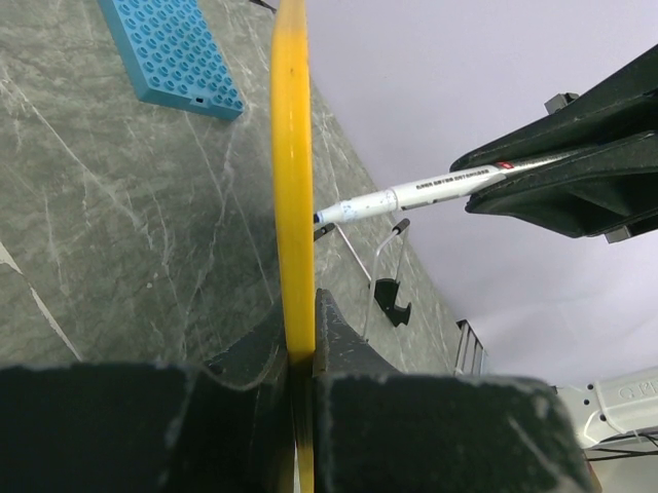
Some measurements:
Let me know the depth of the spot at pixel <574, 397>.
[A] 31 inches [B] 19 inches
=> B
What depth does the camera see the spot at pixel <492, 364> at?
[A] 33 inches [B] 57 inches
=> A
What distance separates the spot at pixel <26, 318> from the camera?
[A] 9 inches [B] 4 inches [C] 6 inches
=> A
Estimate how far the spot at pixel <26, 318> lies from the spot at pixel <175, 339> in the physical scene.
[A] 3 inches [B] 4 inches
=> B
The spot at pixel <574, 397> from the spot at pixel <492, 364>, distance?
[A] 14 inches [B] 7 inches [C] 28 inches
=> A
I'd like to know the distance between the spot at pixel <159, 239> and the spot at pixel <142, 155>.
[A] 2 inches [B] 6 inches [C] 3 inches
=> C
